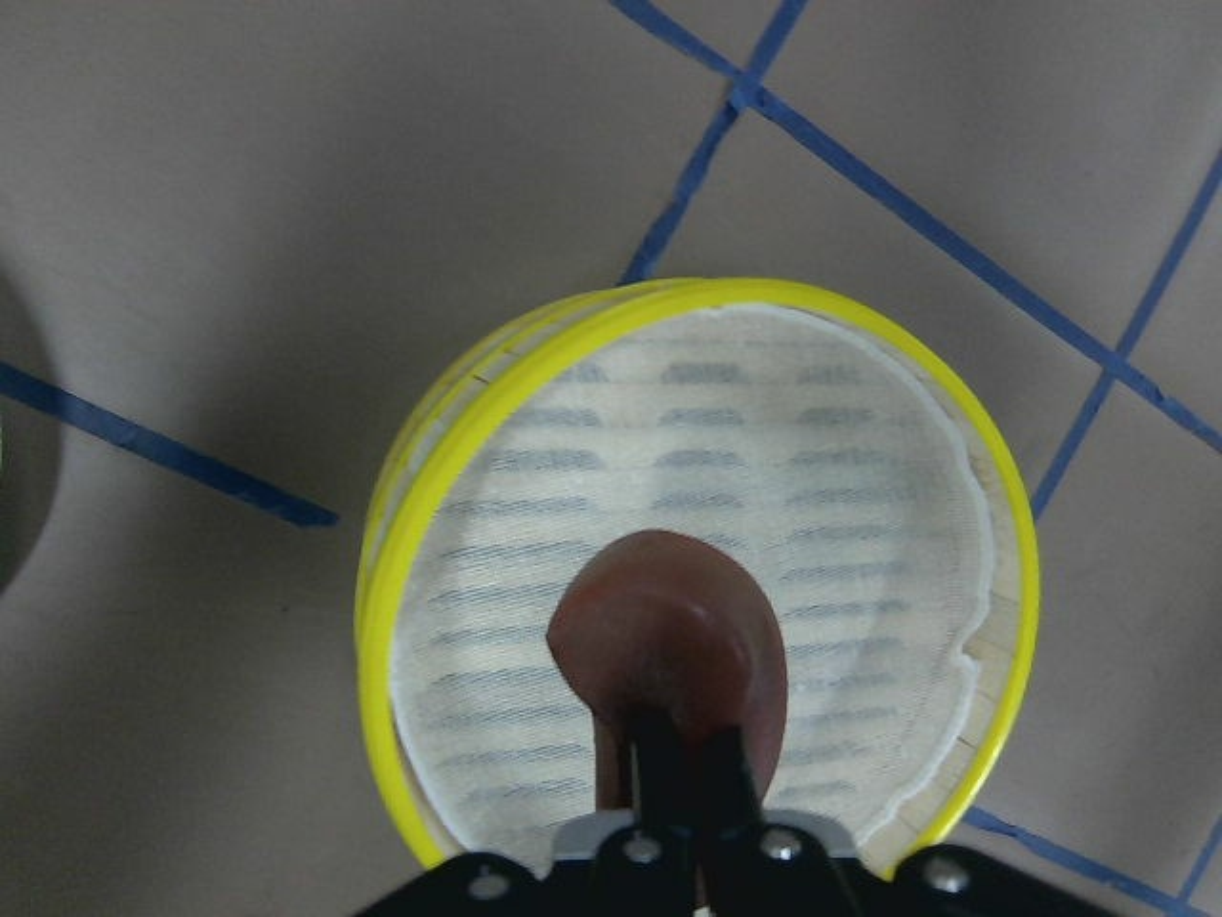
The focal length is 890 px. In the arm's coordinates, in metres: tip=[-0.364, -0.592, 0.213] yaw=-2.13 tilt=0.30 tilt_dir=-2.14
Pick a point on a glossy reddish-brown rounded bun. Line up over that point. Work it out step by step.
Glossy reddish-brown rounded bun: pixel (663, 625)
Spot straight below the gripper: (538, 597)
Offset right in the image ≈ -0.002 m
Offset up in the image ≈ 0.028 m (as if seen from straight overhead; perspective puts the point's pixel below the landing spot)
Image right, in the arm's axes = (cos(yaw), sin(yaw)) = (cos(-2.13), sin(-2.13)) = (-0.531, -0.848)
Image up, in the arm's axes = (-sin(yaw), cos(yaw)) = (0.848, -0.531)
Move = offset right × image right + offset up × image up = -0.002 × (-0.531, -0.848) + 0.028 × (0.848, -0.531) = (0.025, -0.013) m
Target = tip + move = (-0.364, -0.592) + (0.025, -0.013) = (-0.339, -0.605) m
Distance to move = √(0.025² + (-0.013)²) = 0.028 m
Lined up already (within 0.02 m)? 0.028 ≥ 0.02, so no
